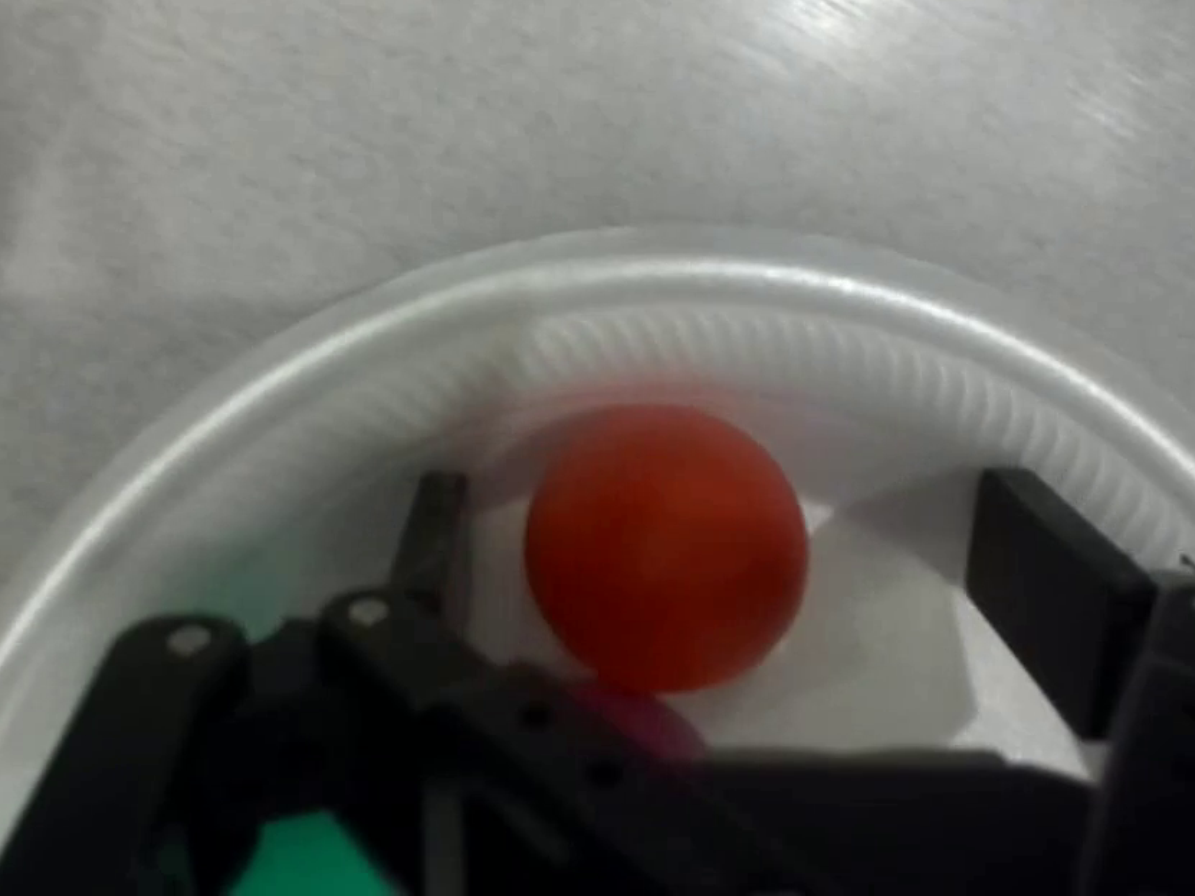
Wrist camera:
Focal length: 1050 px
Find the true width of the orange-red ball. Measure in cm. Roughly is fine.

About 4 cm, judging by the image.

